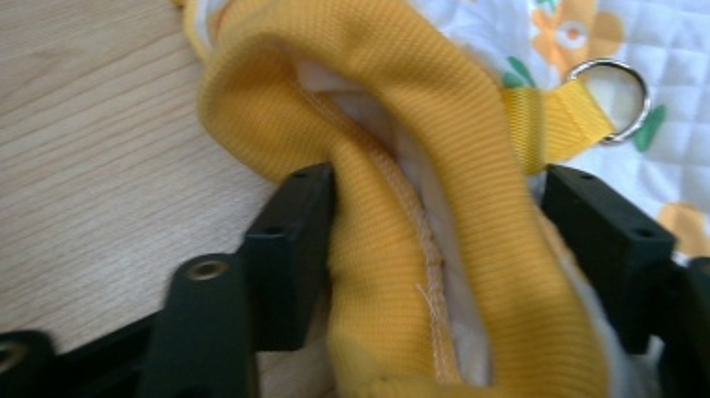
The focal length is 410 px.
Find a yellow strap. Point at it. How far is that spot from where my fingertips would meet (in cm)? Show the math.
Where the fingertips would meet: at (435, 196), depth ≈ 11.2 cm
Yellow strap: at (560, 122), depth ≈ 11.4 cm
Ahead = object depth − fingertip depth = 11.4 − 11.2 = 0.2 cm
Right of the fingertips ≈ 3.5 cm
Down from the fingertips ≈ -2.0 cm
Total distance = √(ahead² + right² + down²) = √(0.2² + 3.5² + (-2.0)²) = 4.0 cm
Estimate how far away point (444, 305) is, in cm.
8.0
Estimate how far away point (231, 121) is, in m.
0.095
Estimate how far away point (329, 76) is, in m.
0.088
